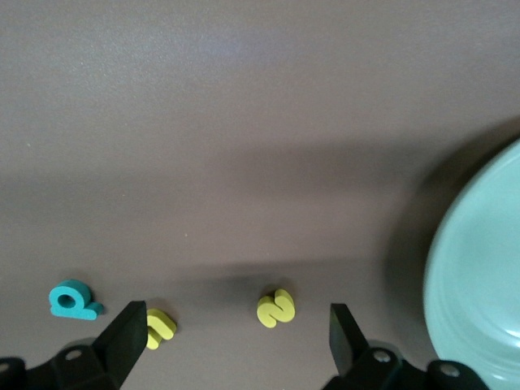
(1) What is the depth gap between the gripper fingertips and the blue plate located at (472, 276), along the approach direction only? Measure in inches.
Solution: about 1.3 in
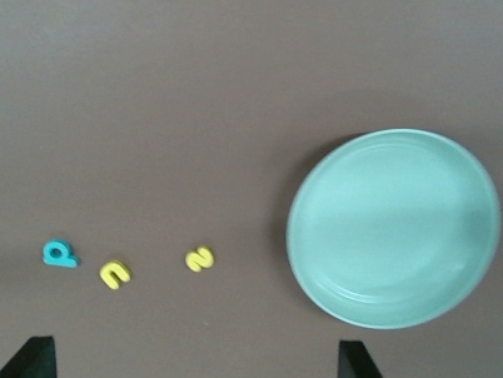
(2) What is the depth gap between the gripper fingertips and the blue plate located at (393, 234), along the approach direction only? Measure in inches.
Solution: about 12.1 in
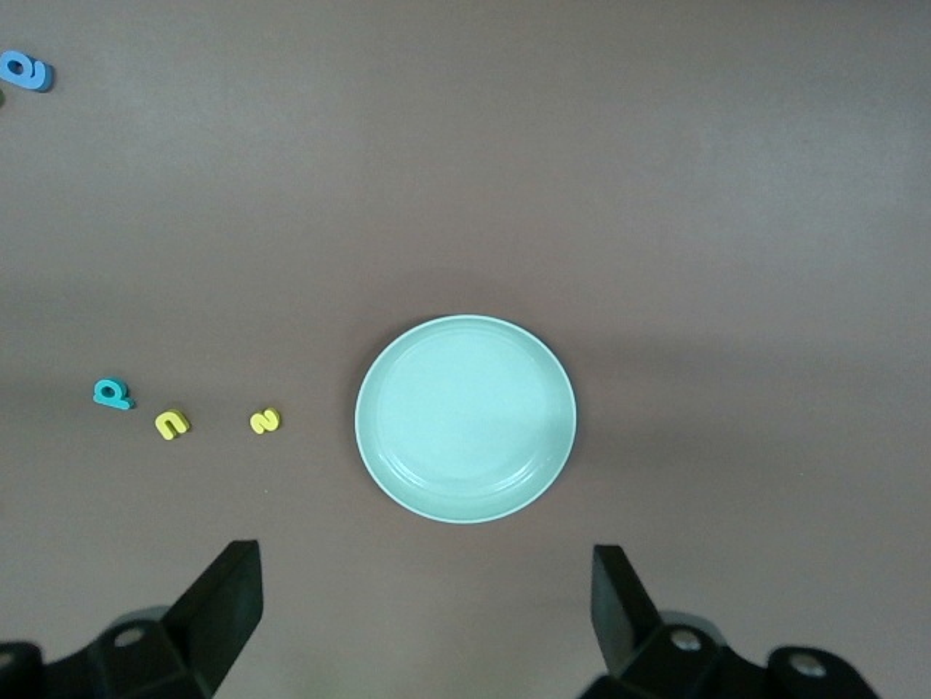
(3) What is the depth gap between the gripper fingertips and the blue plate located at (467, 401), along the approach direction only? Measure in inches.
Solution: about 14.1 in
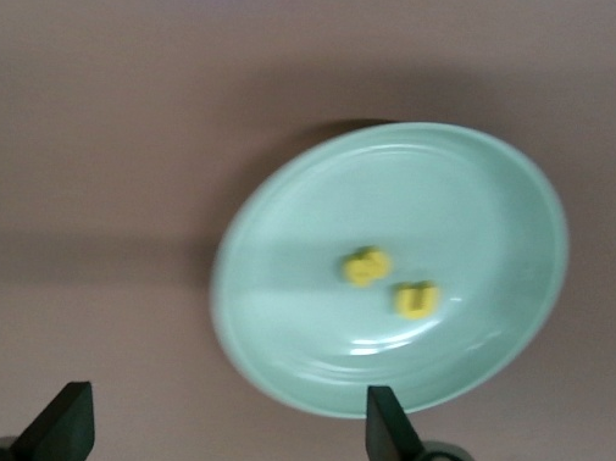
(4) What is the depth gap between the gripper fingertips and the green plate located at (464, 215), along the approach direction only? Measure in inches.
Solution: about 4.5 in
